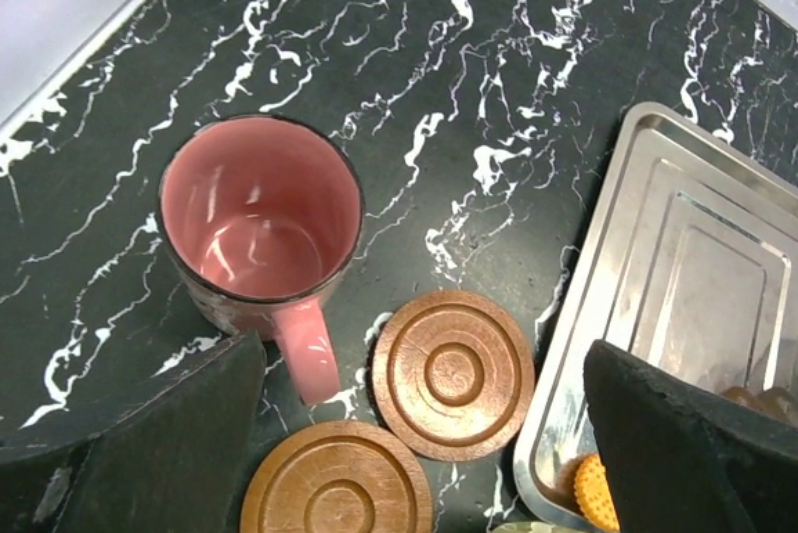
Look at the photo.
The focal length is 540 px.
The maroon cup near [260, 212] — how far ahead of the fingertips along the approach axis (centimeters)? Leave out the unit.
16.0
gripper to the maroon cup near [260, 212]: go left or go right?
left
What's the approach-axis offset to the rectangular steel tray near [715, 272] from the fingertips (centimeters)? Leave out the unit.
21.2
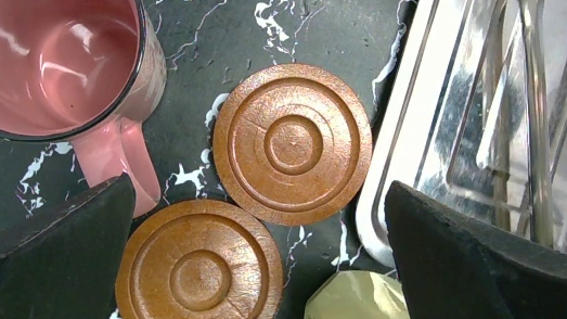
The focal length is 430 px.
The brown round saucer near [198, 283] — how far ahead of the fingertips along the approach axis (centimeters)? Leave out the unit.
2.4
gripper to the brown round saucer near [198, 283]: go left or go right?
left
